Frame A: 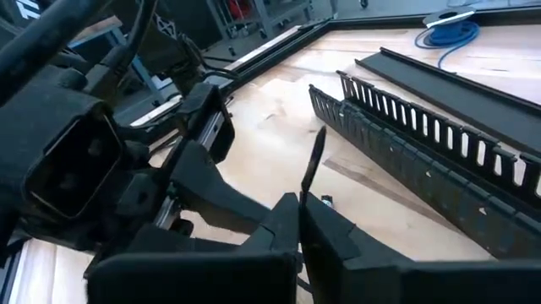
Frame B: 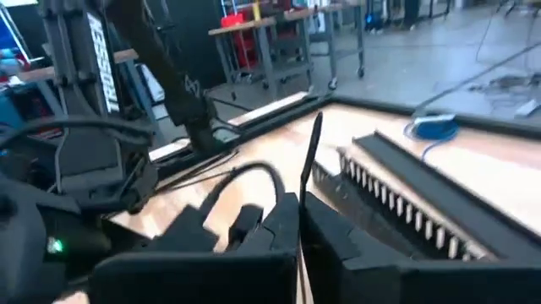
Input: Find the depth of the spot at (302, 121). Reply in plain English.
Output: Looks like 0.687 metres.
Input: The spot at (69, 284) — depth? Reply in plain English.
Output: About 0.171 metres from the camera.
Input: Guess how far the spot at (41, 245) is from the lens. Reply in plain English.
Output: About 0.151 metres from the camera.
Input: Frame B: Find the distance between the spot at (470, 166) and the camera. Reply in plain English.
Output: Depth: 0.397 metres.
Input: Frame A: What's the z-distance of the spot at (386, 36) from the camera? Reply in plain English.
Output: 0.525 metres or so.
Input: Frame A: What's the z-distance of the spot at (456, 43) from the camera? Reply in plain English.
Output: I'd estimate 0.410 metres.
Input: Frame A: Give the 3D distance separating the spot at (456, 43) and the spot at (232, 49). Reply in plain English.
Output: roughly 3.512 metres
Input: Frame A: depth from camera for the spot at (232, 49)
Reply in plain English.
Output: Looks like 3.612 metres.
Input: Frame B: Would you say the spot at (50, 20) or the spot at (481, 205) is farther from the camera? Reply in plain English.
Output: The spot at (481, 205), I'd say.
